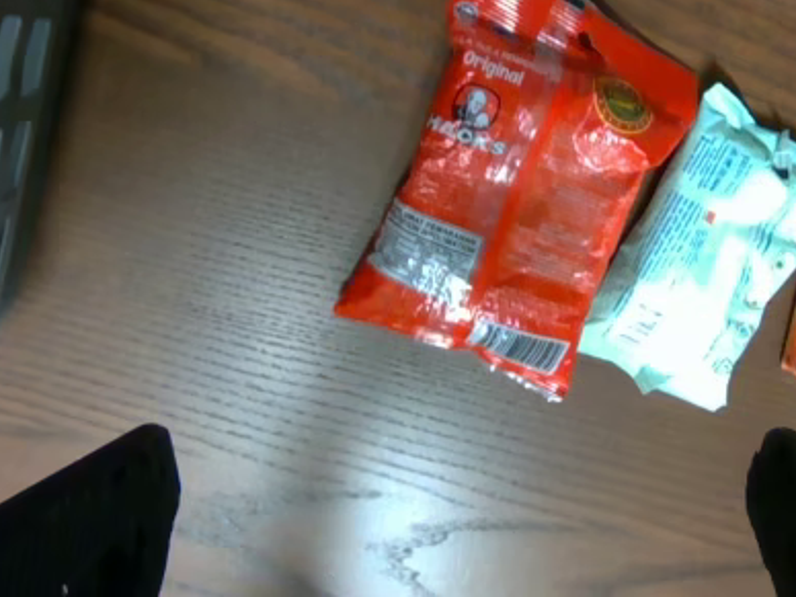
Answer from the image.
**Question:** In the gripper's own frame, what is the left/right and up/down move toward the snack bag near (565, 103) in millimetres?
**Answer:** 42 to the right; 2 up

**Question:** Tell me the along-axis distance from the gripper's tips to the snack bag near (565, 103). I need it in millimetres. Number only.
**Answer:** 182

